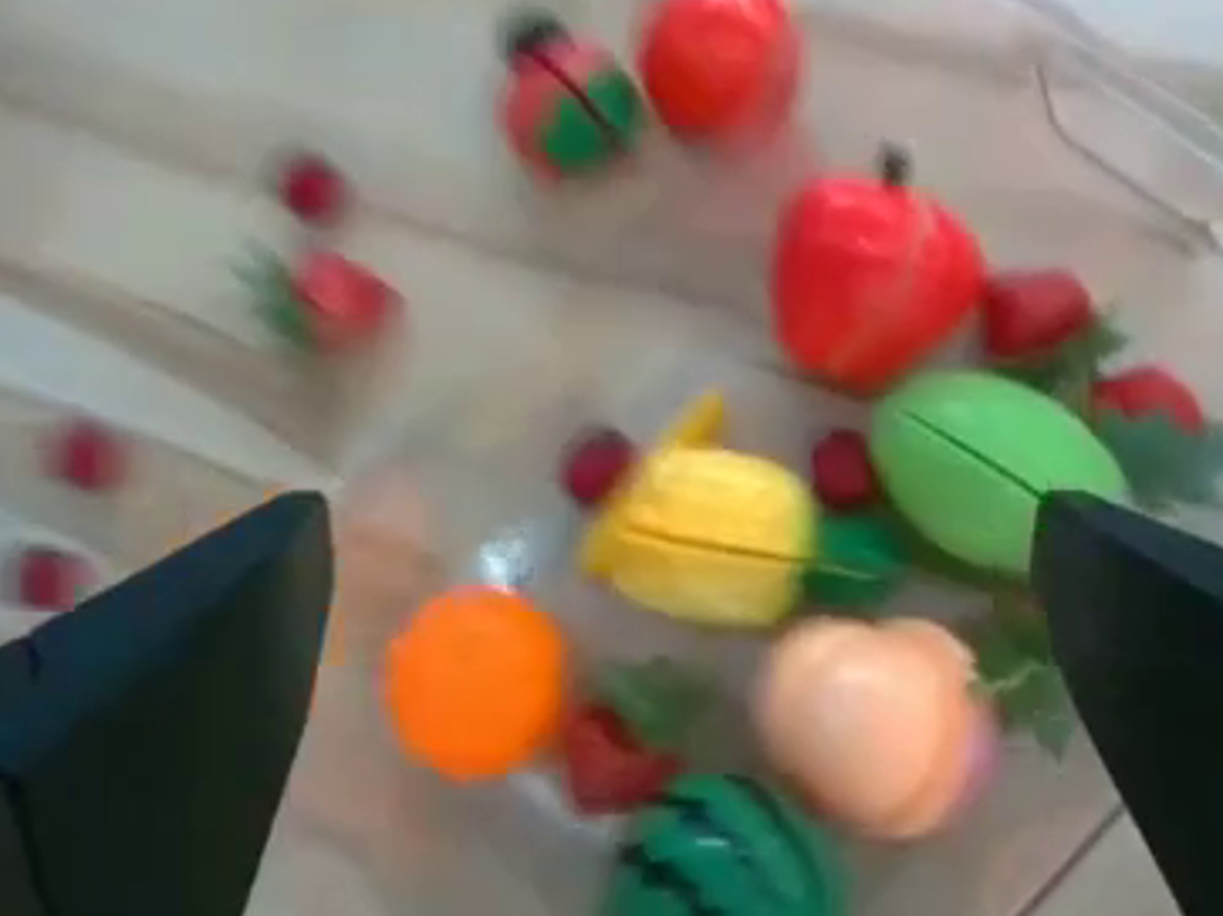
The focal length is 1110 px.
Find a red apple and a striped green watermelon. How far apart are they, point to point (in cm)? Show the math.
Red apple: pixel (873, 255), depth ≈ 29.6 cm
Striped green watermelon: pixel (724, 894), depth ≈ 24.8 cm
Difference across the image ≈ 15.5 cm
Depth difference = 29.6 - 24.8 = 4.8 cm
Total distance = √(difference across the image² + depth difference²) = √(15.5² + 4.8²) = 16.2 cm
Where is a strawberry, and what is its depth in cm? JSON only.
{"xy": [1143, 390], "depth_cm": 29.4}
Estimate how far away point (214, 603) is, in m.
0.078
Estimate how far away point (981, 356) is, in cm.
31.9
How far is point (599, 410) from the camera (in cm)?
35.1
